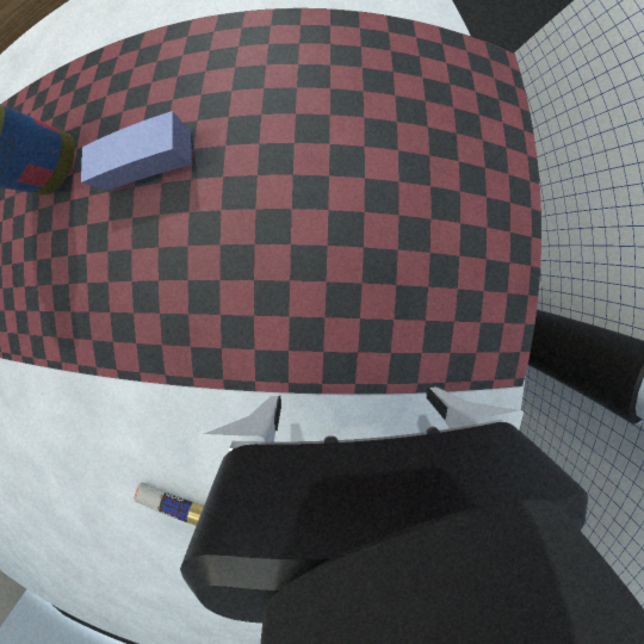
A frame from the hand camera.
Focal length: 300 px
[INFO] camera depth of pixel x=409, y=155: 6 inches.
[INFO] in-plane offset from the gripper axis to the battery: 5 inches to the left and 4 inches down.
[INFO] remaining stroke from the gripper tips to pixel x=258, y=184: 1 inch.
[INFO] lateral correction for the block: 4 inches to the left.
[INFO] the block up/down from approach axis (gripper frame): 5 inches up.
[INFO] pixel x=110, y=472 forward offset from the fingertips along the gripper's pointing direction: 1 inch.
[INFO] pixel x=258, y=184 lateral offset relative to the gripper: 2 inches to the left.
